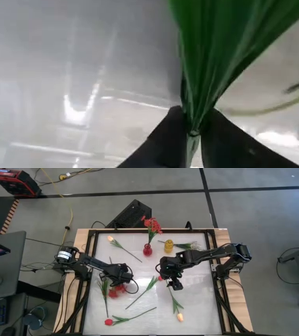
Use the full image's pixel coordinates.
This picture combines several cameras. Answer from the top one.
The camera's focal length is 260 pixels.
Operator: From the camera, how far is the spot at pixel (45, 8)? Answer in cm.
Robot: Close to 8.9 cm.
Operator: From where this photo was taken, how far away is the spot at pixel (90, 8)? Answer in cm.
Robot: I'd say 8.7 cm.
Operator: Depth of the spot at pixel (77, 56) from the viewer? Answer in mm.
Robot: Maybe 106 mm.
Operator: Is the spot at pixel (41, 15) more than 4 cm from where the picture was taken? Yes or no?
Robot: yes
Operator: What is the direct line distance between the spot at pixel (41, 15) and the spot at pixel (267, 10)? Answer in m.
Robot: 0.078 m
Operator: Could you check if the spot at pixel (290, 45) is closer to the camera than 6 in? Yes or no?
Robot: yes
